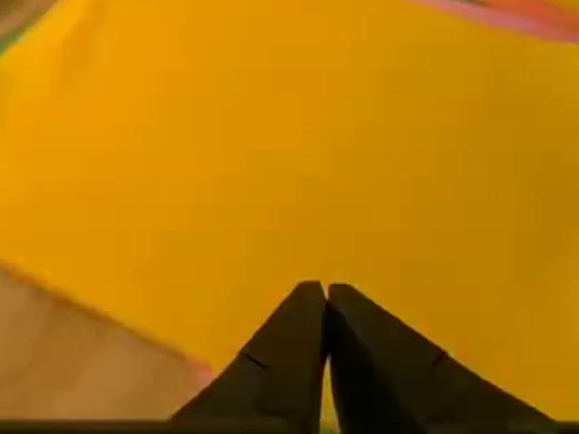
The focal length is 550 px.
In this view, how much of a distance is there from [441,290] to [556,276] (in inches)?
1.93

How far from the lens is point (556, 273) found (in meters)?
0.227

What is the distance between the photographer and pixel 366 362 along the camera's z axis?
0.076 meters

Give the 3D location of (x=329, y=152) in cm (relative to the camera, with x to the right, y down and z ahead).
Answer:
(1.8, -3.0, 25.0)

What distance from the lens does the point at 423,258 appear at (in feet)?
0.741

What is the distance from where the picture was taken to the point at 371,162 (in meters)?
0.249

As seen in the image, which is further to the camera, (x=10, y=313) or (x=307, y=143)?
(x=307, y=143)

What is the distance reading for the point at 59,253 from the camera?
0.706 feet

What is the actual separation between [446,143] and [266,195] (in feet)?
0.293

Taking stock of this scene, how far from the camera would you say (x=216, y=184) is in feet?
0.778

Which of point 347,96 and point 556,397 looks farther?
point 347,96

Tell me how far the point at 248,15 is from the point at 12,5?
0.427ft

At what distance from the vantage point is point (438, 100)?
27.0 cm

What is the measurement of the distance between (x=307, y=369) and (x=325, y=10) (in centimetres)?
26.3

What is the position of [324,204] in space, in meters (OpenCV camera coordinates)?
(0.015, -0.005, 0.235)

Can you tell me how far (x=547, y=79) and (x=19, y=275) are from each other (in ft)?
0.871

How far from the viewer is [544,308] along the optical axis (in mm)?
218

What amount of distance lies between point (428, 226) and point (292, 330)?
0.163 metres

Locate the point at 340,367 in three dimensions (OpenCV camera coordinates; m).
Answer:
(0.008, 0.024, 0.088)

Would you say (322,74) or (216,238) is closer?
(216,238)

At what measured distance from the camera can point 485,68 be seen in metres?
0.282
